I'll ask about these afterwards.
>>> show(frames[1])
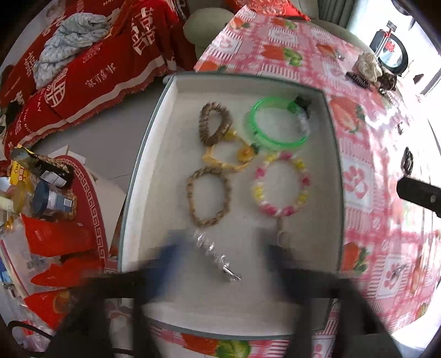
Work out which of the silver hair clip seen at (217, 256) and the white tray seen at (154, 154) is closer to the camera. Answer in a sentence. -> Between the silver hair clip seen at (217, 256) and the white tray seen at (154, 154), the one more in the foreground is the silver hair clip.
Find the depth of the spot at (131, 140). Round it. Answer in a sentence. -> From the viewpoint of this photo, the spot at (131, 140) is 83 cm away.
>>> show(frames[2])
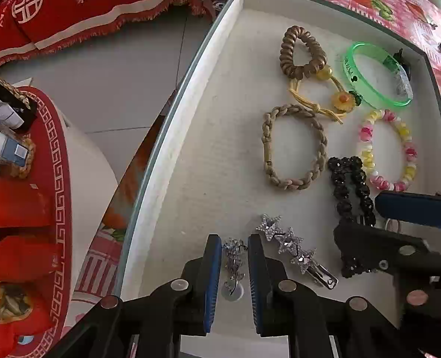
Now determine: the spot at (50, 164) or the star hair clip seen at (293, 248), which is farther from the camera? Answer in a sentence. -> For the spot at (50, 164) versus the star hair clip seen at (293, 248), the deeper object is the spot at (50, 164).
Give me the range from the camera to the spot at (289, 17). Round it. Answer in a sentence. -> The image puts the spot at (289, 17) at a depth of 18 cm.
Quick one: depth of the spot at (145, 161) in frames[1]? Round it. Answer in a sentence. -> The spot at (145, 161) in frames[1] is at a depth of 17 cm.
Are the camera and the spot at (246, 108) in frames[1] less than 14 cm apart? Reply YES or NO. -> NO
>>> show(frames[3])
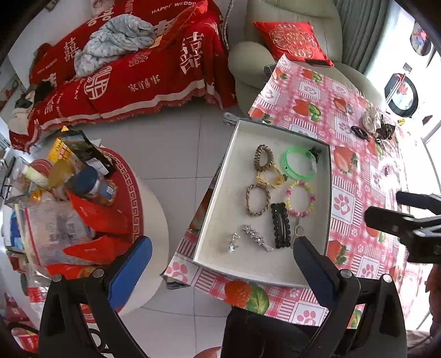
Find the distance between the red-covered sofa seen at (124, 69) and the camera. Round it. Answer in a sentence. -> Relative to the camera, the red-covered sofa seen at (124, 69) sits at a depth of 74 cm.
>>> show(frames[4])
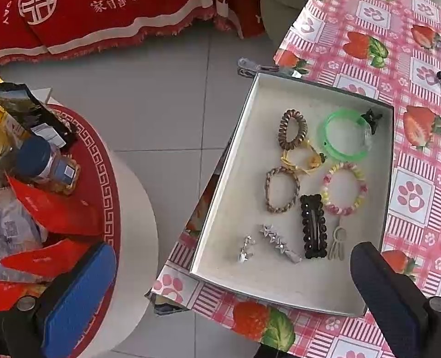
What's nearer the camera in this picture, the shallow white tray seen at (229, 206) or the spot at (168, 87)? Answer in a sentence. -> In this photo, of the shallow white tray seen at (229, 206) and the spot at (168, 87), the one closer to the camera is the shallow white tray seen at (229, 206).
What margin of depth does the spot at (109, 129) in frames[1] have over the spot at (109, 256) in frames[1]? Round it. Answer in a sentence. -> From the camera, the spot at (109, 129) in frames[1] is more distant than the spot at (109, 256) in frames[1] by 71 cm.
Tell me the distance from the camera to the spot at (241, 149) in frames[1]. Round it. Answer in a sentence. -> The camera is separated from the spot at (241, 149) in frames[1] by 18 cm.
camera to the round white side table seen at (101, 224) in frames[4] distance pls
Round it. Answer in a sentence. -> The round white side table seen at (101, 224) in frames[4] appears at a camera distance of 58 cm.
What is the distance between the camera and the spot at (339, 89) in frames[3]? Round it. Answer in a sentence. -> The estimated depth of the spot at (339, 89) in frames[3] from the camera is 46 cm.
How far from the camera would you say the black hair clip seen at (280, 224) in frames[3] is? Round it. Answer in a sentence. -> The range from the camera to the black hair clip seen at (280, 224) in frames[3] is 28 cm.
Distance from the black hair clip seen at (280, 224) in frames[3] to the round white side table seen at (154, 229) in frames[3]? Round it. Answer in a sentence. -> In the real scene, the round white side table seen at (154, 229) in frames[3] and the black hair clip seen at (280, 224) in frames[3] are separated by 48 cm, point to point.
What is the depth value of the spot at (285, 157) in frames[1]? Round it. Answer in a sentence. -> Seen from the camera, the spot at (285, 157) in frames[1] lies at a depth of 18 cm.
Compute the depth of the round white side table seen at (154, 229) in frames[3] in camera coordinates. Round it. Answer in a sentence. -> Along the camera's viewing axis, the round white side table seen at (154, 229) in frames[3] is 58 cm out.
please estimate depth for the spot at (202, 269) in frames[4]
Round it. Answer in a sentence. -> The camera sees the spot at (202, 269) in frames[4] at a depth of 34 cm.
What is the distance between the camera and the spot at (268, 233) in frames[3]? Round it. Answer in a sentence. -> The camera's distance to the spot at (268, 233) in frames[3] comes out to 28 cm.
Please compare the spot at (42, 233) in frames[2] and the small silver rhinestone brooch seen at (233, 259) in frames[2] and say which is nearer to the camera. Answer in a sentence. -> Between the spot at (42, 233) in frames[2] and the small silver rhinestone brooch seen at (233, 259) in frames[2], the one that comes first in depth is the small silver rhinestone brooch seen at (233, 259) in frames[2].
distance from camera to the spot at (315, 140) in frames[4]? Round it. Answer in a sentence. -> The distance from the camera to the spot at (315, 140) in frames[4] is 37 cm.
